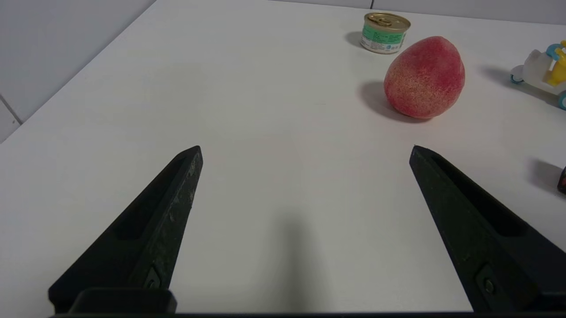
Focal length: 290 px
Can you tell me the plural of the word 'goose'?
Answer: The plural of 'goose' is 'geese'.
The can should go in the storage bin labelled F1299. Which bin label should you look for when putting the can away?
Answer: Bin F1299
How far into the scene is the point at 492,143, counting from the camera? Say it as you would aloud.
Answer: Twenty-eight centimetres.
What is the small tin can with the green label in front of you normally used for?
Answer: Storing preserved food
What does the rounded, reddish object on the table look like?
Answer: It looks like a red peach or a similar fruit.
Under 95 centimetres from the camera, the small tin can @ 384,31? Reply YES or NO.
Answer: YES.
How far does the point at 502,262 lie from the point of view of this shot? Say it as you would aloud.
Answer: Seven centimetres.
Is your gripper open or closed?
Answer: Open
